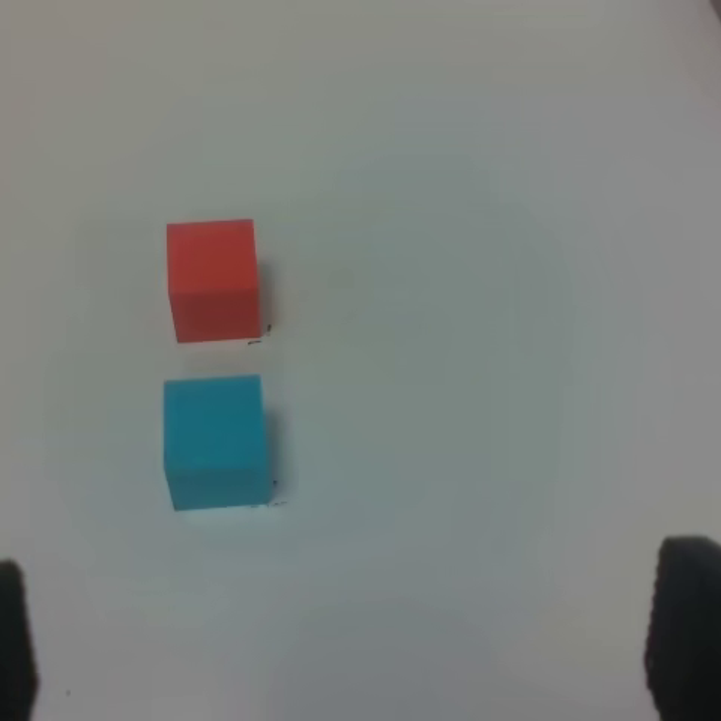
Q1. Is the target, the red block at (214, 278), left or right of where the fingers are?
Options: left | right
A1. left

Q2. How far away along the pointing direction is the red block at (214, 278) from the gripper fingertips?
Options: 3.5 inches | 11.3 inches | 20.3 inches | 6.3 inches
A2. 11.3 inches

